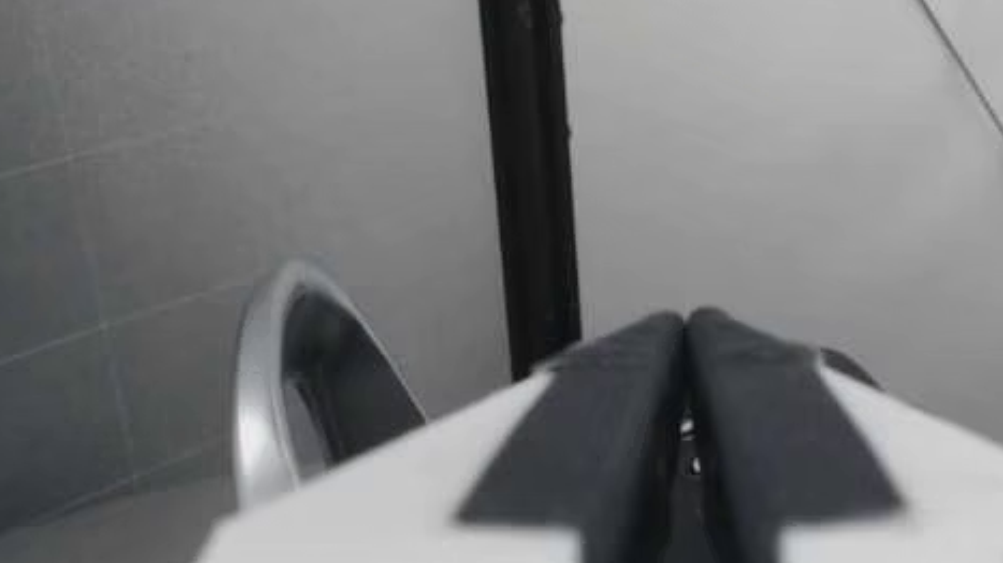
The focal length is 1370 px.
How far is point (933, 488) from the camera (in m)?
0.073
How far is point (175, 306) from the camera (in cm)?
38.8
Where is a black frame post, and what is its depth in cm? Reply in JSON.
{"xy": [516, 74], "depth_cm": 43.8}
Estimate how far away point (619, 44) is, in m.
0.477
